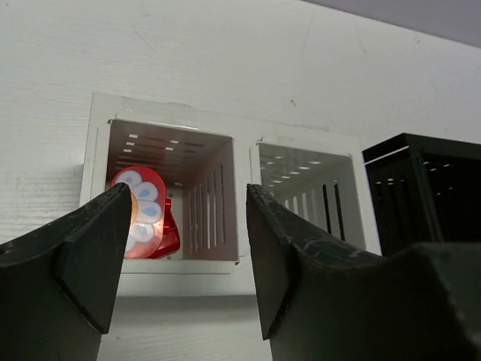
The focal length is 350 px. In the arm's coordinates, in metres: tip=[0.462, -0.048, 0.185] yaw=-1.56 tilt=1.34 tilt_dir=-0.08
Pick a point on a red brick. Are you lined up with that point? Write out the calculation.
Red brick: pixel (145, 224)
Spot straight below the gripper: (144, 230)
Offset right in the image ~ 0.000 m
Offset up in the image ~ 0.004 m
Image right, in the arm's axes = (cos(yaw), sin(yaw)) = (cos(-1.56), sin(-1.56)) = (0.011, -1.000)
Image up, in the arm's axes = (-sin(yaw), cos(yaw)) = (1.000, 0.011)
Move = offset right * image right + offset up * image up = 0.000 * (0.011, -1.000) + 0.004 * (1.000, 0.011) = (0.004, 0.000) m
Target = tip + move = (0.462, -0.048) + (0.004, 0.000) = (0.466, -0.048) m
Length of the move = sqrt(0.004**2 + 0.000**2) = 0.004 m
Lined up (within 0.02 m)? 0.004 < 0.02, so yes
